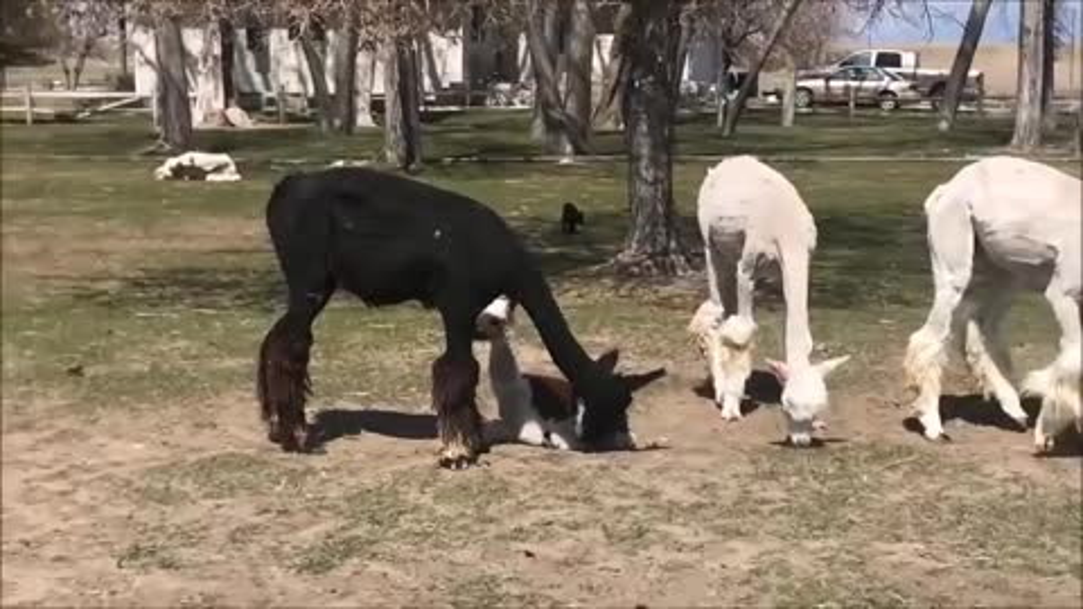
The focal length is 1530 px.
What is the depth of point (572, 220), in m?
15.969
